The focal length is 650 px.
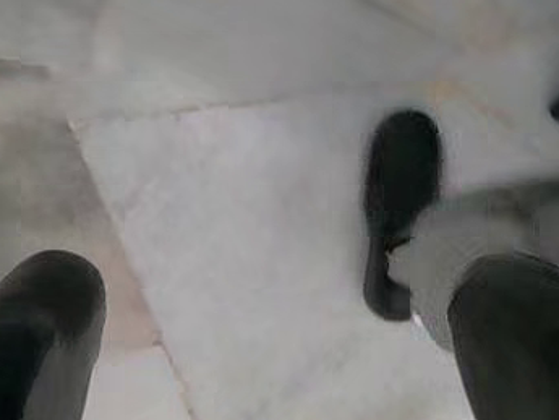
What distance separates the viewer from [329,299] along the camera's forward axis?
60.9 cm

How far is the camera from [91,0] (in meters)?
0.60

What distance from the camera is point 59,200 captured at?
610mm

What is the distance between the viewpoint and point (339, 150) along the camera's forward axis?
0.61m

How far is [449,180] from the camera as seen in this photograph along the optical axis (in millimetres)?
606

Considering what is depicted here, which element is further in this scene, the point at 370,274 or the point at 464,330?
the point at 370,274

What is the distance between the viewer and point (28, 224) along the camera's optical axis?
61.2 cm

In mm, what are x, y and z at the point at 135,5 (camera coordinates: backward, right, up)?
(-602, -130, 184)

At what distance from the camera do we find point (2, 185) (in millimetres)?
611

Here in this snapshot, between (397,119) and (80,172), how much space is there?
0.967 ft

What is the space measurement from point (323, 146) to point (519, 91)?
178 mm

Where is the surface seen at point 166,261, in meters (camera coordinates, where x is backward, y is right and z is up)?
(-0.610, -0.106, -0.049)

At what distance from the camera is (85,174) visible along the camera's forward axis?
0.61m

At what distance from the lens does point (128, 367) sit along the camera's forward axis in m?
0.61

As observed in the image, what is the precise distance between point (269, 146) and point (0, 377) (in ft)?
1.79

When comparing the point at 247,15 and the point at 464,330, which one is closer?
the point at 464,330

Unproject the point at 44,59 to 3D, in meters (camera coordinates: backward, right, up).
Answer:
(-0.605, -0.217, 0.139)

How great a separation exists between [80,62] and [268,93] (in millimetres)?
176

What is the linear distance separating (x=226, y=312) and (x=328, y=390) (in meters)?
0.12

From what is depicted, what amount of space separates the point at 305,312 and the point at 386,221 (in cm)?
11.1

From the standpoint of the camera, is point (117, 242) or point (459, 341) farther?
point (117, 242)
